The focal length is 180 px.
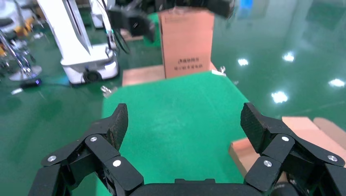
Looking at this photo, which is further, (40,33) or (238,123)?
(40,33)

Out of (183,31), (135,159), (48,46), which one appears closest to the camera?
(135,159)

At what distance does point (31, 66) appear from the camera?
2552mm

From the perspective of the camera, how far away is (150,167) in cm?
52.9

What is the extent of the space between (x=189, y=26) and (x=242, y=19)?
93.21 inches

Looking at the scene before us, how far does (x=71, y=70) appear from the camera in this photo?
6.533 feet

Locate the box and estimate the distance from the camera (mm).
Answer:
[244,151], 555 mm

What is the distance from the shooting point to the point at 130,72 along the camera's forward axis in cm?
218.8

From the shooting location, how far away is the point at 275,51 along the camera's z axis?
7.380 ft

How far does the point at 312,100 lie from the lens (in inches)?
60.91

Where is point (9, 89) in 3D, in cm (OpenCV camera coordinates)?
(-198.2, -12.6, 211.8)

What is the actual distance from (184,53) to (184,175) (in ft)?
3.748

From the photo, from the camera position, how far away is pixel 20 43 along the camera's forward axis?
2.988 m

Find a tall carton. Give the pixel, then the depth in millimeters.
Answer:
[188,40], 1406 millimeters

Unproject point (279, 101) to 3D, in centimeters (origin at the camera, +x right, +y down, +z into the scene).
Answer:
(93.0, 1.2, 156.3)

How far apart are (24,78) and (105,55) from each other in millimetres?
1196

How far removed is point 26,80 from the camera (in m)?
2.187

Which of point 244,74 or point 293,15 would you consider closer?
point 244,74

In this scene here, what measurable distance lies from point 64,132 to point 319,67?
2.662 m
